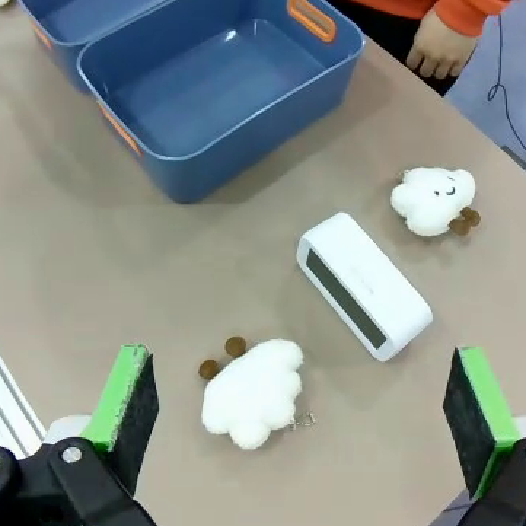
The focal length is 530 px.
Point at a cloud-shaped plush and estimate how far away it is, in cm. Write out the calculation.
Pixel: (249, 399)
Endpoints: (210, 431), (302, 362)
Size in pixels = √((302 - 210)² + (431 - 362)²) = 115 px
True size ≈ 10.1 cm
Distance from the camera = focal length · true size / size in pixels = 530 · 10.1 / 115 = 46.5 cm
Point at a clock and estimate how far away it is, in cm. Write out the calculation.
Pixel: (363, 286)
Endpoints: (314, 227), (409, 341)
Size in pixels = √((409 - 314)² + (341 - 227)²) = 148 px
True size ≈ 13.3 cm
Distance from the camera = focal length · true size / size in pixels = 530 · 13.3 / 148 = 47.6 cm
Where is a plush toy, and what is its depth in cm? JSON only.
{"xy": [432, 198], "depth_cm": 52.7}
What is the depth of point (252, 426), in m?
0.42
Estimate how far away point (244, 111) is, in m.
0.61
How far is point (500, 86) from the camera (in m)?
1.90
